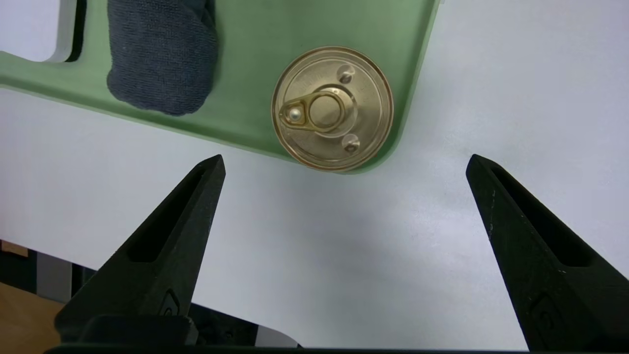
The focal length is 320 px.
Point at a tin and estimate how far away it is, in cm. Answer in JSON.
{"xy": [344, 159], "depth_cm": 18.2}
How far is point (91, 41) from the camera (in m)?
0.230
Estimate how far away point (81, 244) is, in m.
0.268
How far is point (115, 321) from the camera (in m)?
0.061
